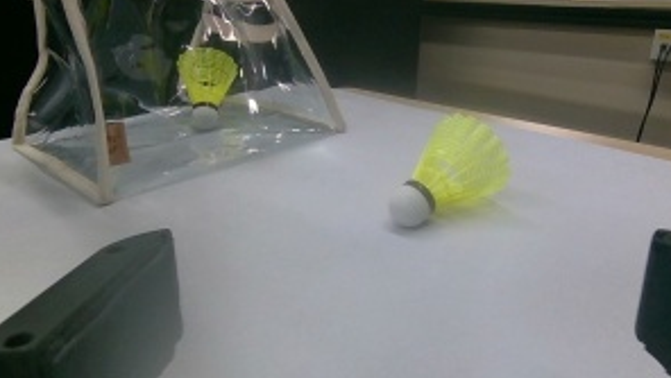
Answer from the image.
How far into the scene is the bag seen at x=273, y=114, counting from the camera?
51.8 centimetres.

Give the depth of the loose shuttlecock seen at x=456, y=164 relative to the camera.
31.7 centimetres.

Which has the larger depth value, the surface at x=55, y=141 or the surface at x=250, y=361?
The surface at x=55, y=141.

Pick the farther one: the surface at x=130, y=182 or the surface at x=41, y=279.
The surface at x=130, y=182.

